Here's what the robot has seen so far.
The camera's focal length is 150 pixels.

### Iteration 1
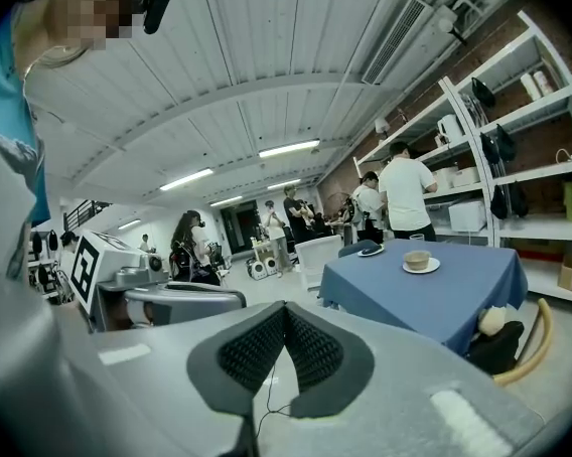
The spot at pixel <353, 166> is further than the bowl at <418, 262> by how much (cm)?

310 cm.

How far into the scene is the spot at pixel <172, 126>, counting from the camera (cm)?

158 cm.

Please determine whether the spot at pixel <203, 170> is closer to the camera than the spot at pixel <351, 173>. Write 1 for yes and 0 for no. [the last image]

1


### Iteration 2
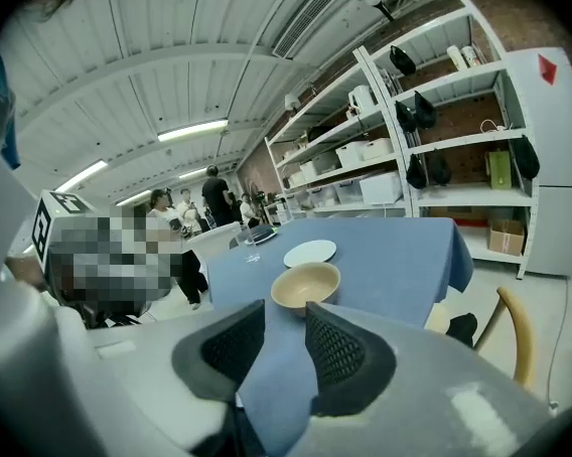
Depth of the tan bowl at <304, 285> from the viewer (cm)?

28 cm.

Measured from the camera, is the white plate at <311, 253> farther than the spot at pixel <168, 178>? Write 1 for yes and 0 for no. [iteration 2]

0

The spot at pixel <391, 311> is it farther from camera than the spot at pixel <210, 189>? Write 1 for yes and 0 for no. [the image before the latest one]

0

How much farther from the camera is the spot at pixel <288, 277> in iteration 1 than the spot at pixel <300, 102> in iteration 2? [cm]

81 cm.

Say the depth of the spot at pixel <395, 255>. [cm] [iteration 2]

28 cm.

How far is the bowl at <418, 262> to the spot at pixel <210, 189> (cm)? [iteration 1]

507 cm.

